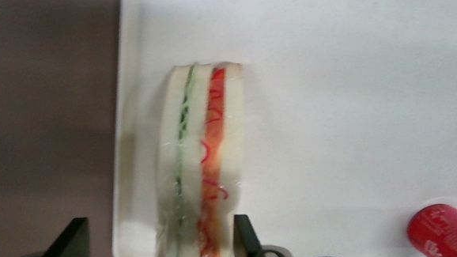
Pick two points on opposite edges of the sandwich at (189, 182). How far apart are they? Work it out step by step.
Actual span ≈ 4.4 cm
Endpoints: (155, 180), (239, 185)
Apparent span = √((239 − 155)² + (185 − 180)²) = 84 px
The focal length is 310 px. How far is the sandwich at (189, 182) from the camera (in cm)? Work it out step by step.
Depth = focal length × actual span ÷ apparent span = 310 × 4.4 ÷ 84 = 16.2 cm
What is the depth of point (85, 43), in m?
0.204
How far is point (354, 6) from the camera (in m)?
0.208
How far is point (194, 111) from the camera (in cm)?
16.4
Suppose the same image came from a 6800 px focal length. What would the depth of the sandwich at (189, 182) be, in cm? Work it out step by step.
Depth = focal length × actual span ÷ apparent span = 6800 × 4.4 ÷ 84 = 356.2 cm
